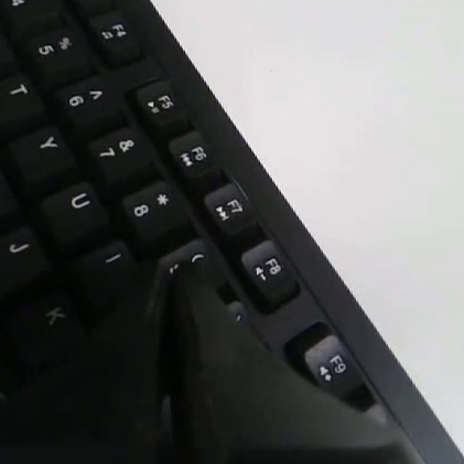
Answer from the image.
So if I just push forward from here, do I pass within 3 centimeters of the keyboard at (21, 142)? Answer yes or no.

No

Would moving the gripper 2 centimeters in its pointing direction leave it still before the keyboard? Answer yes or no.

Yes

